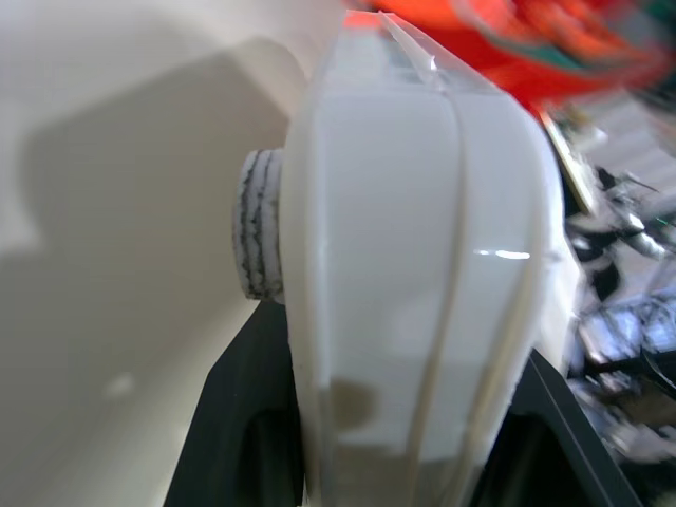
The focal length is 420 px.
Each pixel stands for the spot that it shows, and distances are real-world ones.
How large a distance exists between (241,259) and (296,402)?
22 millimetres

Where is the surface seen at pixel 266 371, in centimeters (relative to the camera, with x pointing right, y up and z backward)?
(-1.1, -1.7, -6.2)

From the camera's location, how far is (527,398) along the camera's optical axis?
6.0 centimetres

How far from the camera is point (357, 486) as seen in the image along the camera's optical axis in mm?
65

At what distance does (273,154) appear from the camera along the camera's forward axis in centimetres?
6.7

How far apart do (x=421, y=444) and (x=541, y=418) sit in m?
0.017

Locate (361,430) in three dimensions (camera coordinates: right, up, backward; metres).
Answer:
(0.003, -0.025, -0.059)

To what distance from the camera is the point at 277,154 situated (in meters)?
0.067

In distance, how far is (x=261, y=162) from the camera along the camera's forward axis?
2.57 inches

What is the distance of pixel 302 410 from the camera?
2.41 inches

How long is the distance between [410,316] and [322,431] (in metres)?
0.021

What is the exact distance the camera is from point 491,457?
6.2 centimetres

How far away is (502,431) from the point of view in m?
0.061

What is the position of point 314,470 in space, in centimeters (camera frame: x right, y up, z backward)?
(-0.4, -3.3, -6.3)

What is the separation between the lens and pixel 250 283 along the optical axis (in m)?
0.062

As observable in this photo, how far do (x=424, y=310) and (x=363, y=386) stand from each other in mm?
14

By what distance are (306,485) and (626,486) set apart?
0.047m
